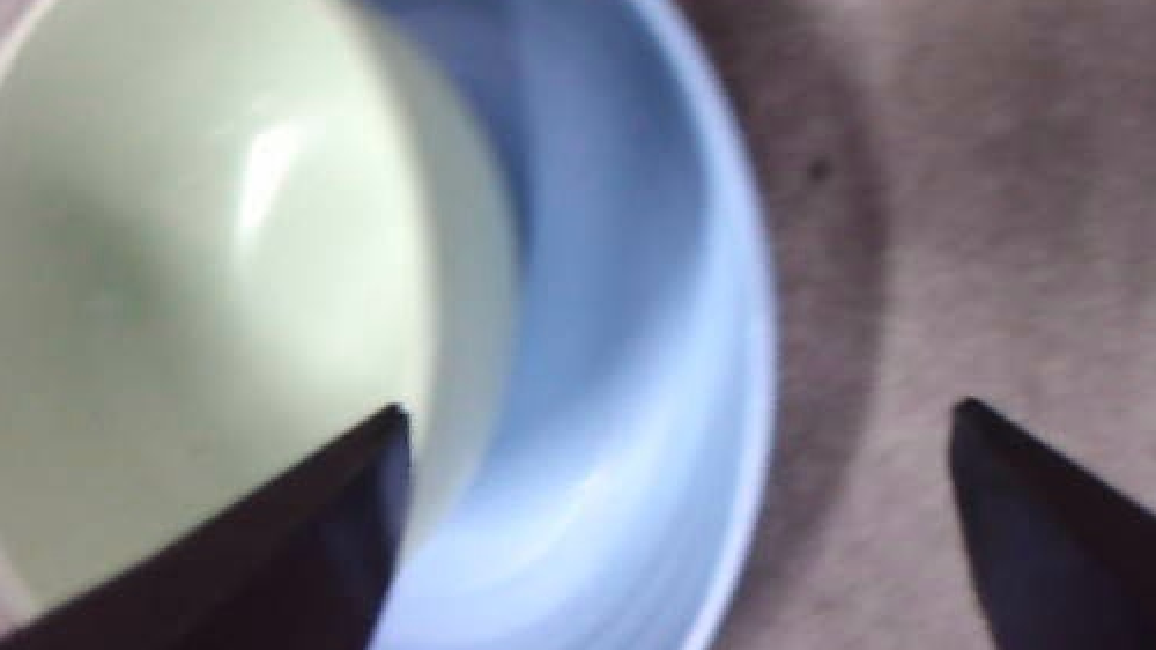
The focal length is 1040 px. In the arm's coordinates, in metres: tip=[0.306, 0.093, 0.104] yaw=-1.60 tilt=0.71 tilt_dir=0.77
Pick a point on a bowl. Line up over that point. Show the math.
Bowl: at (230, 237)
Going straight down, the gripper lands at: (889, 391)
Offset right in the picture ≈ -0.159 m
Offset up in the picture ≈ 0.028 m
Picture right, in the arm's axes = (cos(yaw), sin(yaw)) = (cos(-1.60), sin(-1.60)) = (-0.029, -1.000)
Picture up, in the arm's axes = (-sin(yaw), cos(yaw)) = (1.000, -0.029)
Move = offset right * picture right + offset up * picture up = -0.159 * (-0.029, -1.000) + 0.028 * (1.000, -0.029) = (0.033, 0.158) m
Goal = tip + move = (0.306, 0.093) + (0.033, 0.158) = (0.339, 0.251) m
Length of the move = sqrt(0.033^2 + 0.158^2) = 0.161 m
Lined up to begin with (within 0.02 m)? 0.161 >= 0.02, so no
